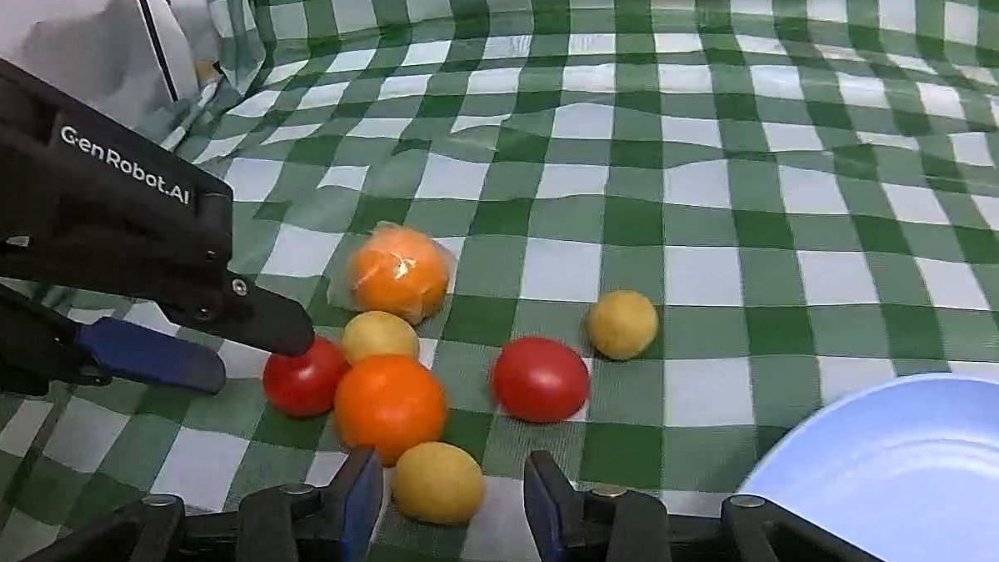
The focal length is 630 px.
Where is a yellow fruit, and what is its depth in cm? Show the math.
Position in the image: (439, 482)
Opposite edges: (394, 475), (485, 493)
Size in the image = √((485 - 394)² + (493 - 475)²) = 93 px
Real size ≈ 2.9 cm
Distance from the camera = focal length · real size / size in the image = 630 · 2.9 / 93 = 19.6 cm
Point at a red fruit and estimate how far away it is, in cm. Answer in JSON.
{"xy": [302, 375], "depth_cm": 21.9}
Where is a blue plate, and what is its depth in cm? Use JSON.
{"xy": [960, 507], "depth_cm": 14.8}
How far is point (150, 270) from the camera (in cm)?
13.7
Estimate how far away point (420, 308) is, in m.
0.24
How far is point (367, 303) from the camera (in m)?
0.24
